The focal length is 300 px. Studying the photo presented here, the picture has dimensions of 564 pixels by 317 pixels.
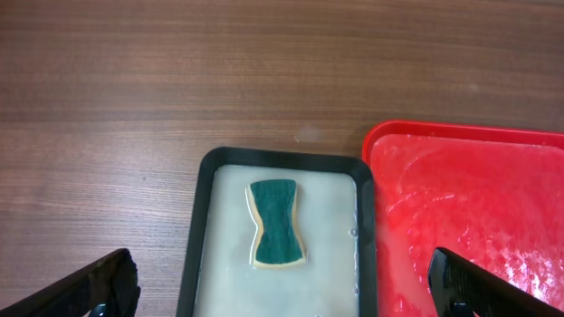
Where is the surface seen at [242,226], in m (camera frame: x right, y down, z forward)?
(-0.045, 0.077, 0.329)

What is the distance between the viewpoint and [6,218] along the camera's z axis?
1.077ft

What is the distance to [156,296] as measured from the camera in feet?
1.00

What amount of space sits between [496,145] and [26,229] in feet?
1.88

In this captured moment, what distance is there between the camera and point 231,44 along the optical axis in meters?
0.42

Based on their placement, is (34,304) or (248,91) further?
(248,91)

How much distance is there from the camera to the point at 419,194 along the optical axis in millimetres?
350

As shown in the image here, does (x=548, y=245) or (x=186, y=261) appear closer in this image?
(x=186, y=261)

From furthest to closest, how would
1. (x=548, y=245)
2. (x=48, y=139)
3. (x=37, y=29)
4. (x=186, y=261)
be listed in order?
(x=37, y=29) > (x=48, y=139) > (x=548, y=245) > (x=186, y=261)

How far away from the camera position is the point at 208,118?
38.0 centimetres

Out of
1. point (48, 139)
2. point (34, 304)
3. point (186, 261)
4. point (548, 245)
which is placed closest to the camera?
point (34, 304)

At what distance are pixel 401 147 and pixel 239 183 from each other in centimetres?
20.7

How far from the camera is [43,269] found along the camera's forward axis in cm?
31.1

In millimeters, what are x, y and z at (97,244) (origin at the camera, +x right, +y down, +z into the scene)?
(-204, 95, 322)

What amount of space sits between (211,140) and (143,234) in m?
0.13

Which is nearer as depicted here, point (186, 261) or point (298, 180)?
point (186, 261)

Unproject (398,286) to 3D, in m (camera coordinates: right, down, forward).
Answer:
(0.126, 0.138, 0.314)

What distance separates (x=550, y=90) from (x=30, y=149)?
698 millimetres

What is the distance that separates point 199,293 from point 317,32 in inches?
14.93

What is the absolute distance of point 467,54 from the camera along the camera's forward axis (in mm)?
429

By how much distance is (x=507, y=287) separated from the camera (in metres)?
0.07

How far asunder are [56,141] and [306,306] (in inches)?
14.05

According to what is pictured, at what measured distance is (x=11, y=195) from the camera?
0.34m
